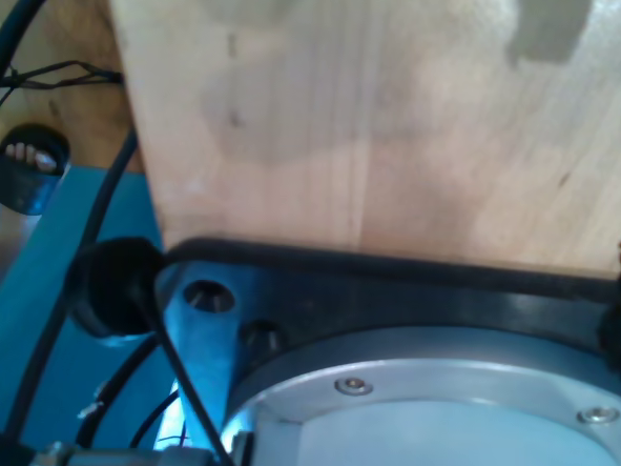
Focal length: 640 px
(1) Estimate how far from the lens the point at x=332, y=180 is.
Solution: 123 millimeters.
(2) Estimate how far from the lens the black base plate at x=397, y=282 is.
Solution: 134 millimeters.
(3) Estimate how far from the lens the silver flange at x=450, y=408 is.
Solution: 138 millimeters.
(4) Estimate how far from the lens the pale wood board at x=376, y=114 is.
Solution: 111 millimeters.
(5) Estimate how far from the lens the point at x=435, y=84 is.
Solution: 106 millimeters.
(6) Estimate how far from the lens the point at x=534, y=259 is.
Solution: 132 millimeters.
